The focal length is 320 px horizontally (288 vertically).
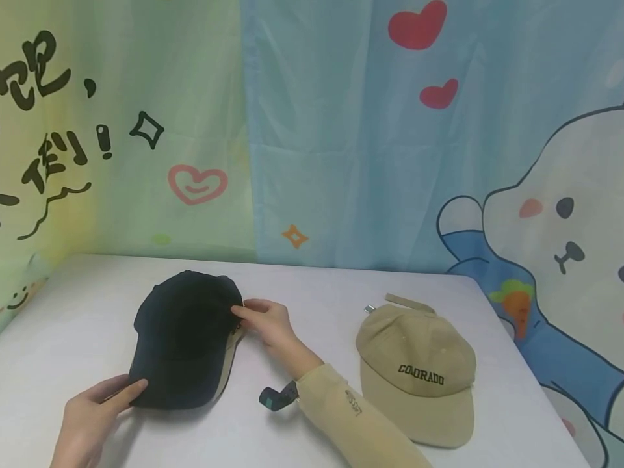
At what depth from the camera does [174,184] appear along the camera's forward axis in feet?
2.071

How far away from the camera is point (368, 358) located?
595mm

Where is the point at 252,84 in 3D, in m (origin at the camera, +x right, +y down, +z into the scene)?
(-0.098, -0.273, 0.517)

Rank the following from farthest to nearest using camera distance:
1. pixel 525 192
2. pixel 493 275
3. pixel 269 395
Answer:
pixel 493 275 → pixel 525 192 → pixel 269 395

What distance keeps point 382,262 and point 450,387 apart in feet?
1.035

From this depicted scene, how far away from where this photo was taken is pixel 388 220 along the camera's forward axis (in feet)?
2.333

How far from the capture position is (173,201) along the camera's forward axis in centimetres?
67.8

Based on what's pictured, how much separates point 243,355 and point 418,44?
2.068 ft

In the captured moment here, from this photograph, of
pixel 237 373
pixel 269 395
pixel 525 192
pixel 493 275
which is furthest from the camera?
pixel 493 275

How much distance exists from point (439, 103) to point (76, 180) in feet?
2.246

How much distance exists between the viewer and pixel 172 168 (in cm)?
61.0

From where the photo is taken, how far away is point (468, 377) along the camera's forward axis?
57.4 cm

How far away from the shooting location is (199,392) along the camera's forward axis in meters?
0.495

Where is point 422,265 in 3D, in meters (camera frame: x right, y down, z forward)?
(0.261, 0.085, 0.812)

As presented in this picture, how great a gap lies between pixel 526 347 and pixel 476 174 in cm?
38.3

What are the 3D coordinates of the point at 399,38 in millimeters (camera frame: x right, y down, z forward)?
(125, -316, 488)

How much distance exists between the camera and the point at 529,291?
0.707 m

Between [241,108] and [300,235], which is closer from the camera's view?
[241,108]

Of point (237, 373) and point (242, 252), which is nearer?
point (237, 373)

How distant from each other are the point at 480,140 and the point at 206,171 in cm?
50.3

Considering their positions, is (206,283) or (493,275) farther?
(493,275)

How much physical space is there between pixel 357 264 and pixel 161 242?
480 millimetres

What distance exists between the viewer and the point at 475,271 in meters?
0.790
